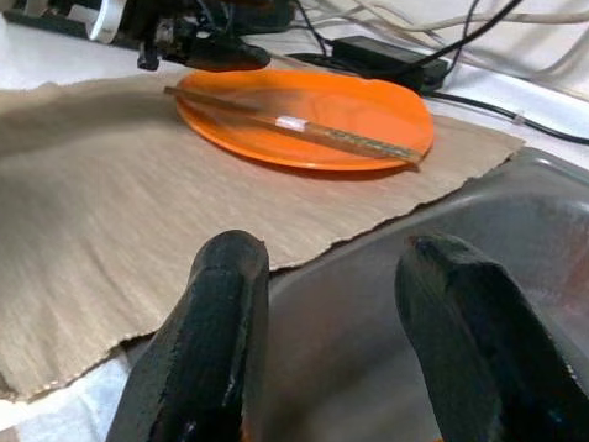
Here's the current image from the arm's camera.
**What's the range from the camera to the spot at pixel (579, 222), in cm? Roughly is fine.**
~38 centimeters

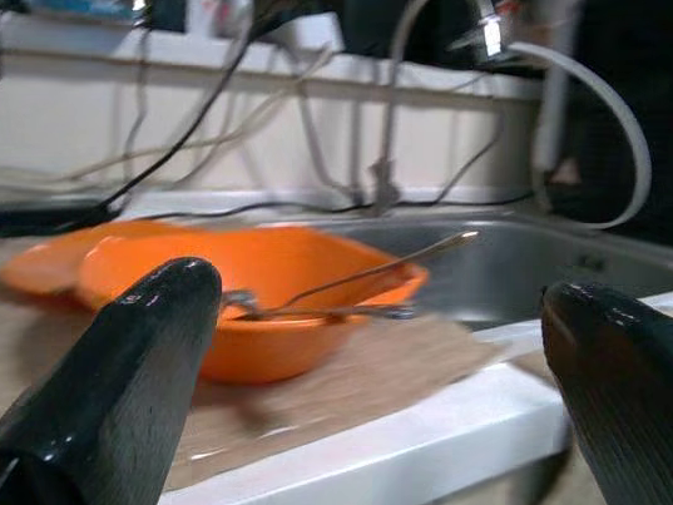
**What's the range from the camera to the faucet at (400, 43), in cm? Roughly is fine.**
~73 centimeters

